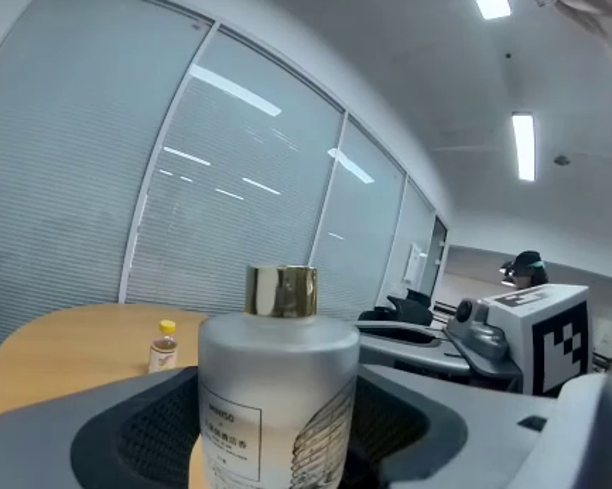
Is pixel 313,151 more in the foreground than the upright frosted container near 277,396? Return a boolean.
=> False
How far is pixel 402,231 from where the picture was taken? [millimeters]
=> 2383
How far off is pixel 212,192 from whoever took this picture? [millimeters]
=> 1044
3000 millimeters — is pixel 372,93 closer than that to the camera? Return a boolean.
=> True
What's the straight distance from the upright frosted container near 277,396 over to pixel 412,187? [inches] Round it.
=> 111
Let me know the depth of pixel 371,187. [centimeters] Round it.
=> 191
